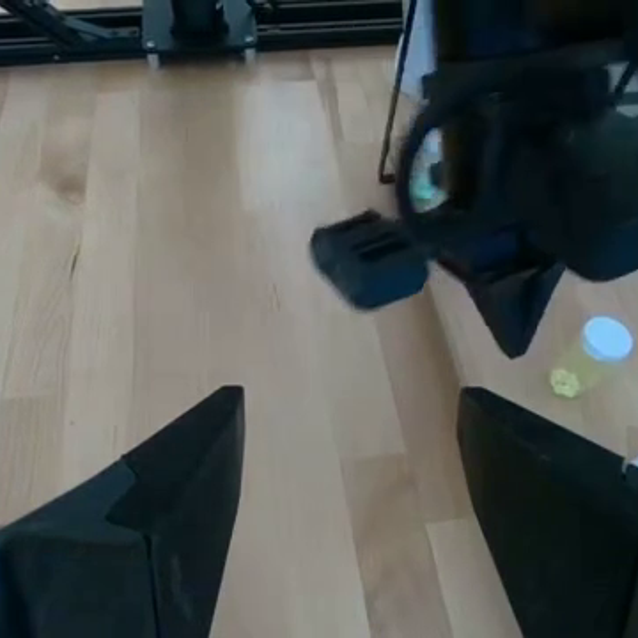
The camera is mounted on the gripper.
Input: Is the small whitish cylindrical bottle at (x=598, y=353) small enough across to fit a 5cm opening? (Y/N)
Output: Y
